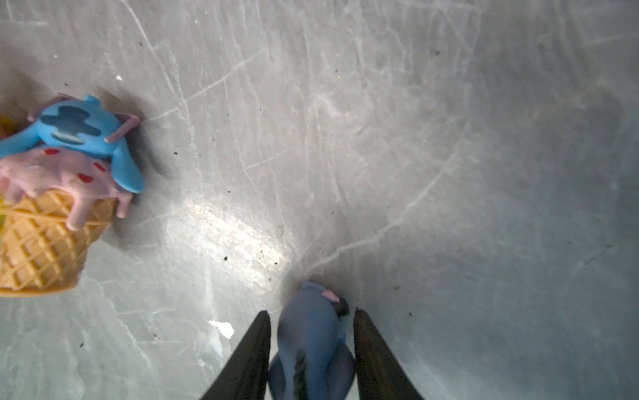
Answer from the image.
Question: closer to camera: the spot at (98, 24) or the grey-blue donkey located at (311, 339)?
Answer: The grey-blue donkey located at (311, 339)

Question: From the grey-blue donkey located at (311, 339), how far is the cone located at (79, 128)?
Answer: 11.7 cm

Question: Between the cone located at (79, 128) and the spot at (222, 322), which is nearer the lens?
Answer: The cone located at (79, 128)

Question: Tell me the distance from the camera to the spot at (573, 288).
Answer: 9.6 cm

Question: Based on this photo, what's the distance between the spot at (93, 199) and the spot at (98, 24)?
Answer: 8.4 cm

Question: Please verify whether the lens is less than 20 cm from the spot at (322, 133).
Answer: Yes

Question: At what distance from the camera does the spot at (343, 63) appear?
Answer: 9.9 cm

